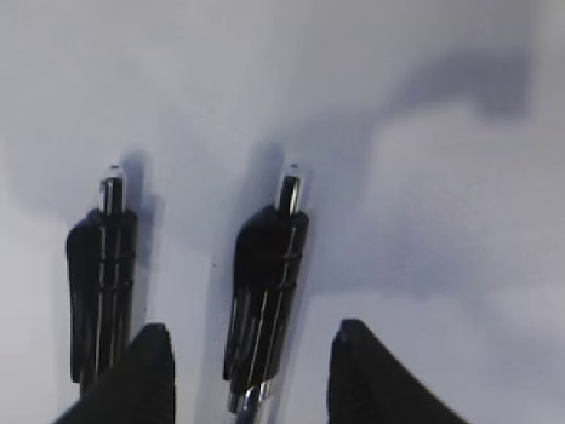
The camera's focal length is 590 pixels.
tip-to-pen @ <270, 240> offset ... Right 1 centimeter, then up 1 centimeter, then forward 2 centimeters.
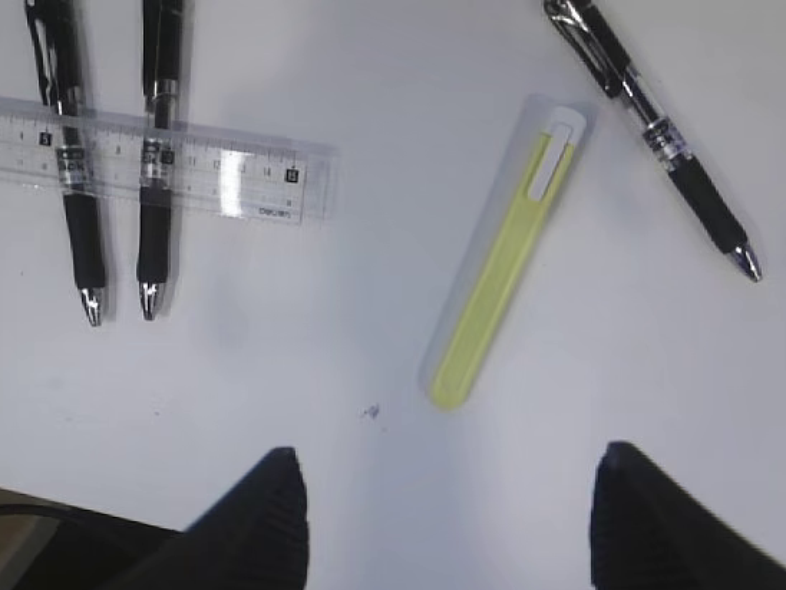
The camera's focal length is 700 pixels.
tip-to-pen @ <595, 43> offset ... Right 6 centimeters, then up 6 centimeters, then forward 18 centimeters.
